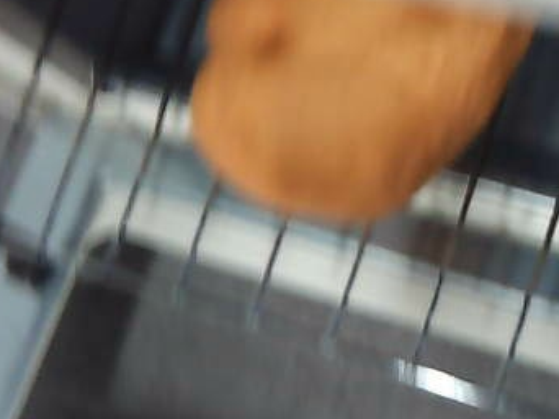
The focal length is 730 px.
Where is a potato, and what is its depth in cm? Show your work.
Pixel: (345, 87)
Edges: (199, 70), (480, 130)
Size in the image = √((480 - 199)² + (130 - 70)²) = 287 px
Physical size ≈ 6.0 cm
Distance from the camera = focal length × physical size / size in the image = 730 × 6.0 / 287 = 15.3 cm
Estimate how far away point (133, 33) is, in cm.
23.7
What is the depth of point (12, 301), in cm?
29.5
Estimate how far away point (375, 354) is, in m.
0.27
